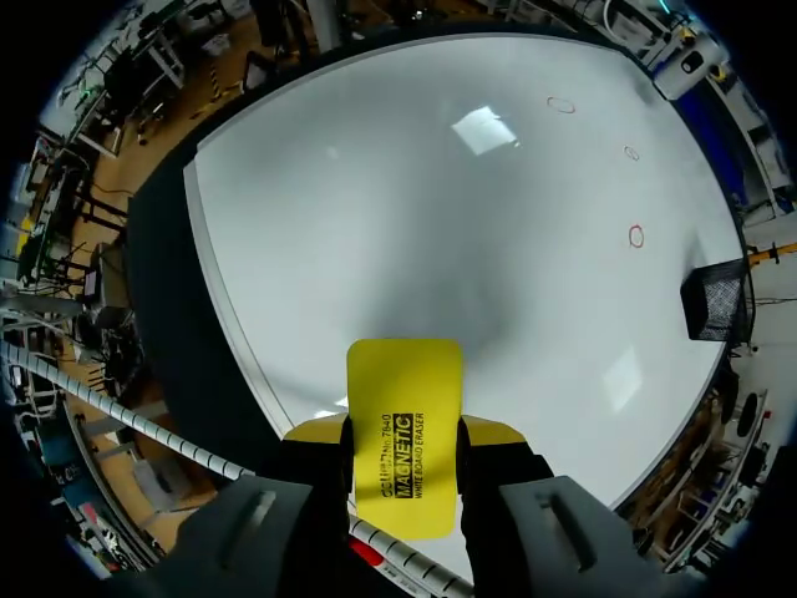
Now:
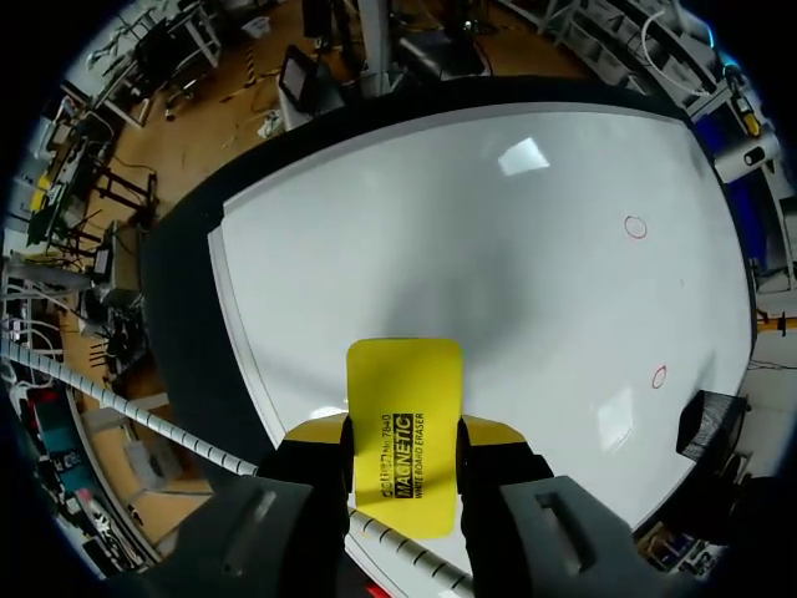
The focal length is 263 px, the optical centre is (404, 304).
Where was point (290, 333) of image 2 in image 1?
[243, 212]
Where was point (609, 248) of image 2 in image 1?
[533, 116]
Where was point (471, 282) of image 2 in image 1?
[394, 141]
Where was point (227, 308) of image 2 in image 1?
[194, 213]
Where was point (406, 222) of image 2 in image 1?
[337, 115]
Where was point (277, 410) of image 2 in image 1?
[226, 288]
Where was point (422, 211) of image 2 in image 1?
[350, 106]
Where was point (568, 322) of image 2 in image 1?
[501, 165]
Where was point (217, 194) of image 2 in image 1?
[192, 143]
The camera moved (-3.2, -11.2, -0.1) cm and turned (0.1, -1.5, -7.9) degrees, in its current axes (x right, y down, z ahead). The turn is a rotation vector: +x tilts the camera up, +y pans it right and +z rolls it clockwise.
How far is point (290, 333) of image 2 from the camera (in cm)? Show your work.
Match in image 1: (243, 212)
Lens distortion: too large to triangulate
Estimated depth ≈ 17.7 cm
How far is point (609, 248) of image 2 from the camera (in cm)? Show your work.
Match in image 1: (533, 116)
Lens distortion: too large to triangulate
Estimated depth ≈ 17.9 cm
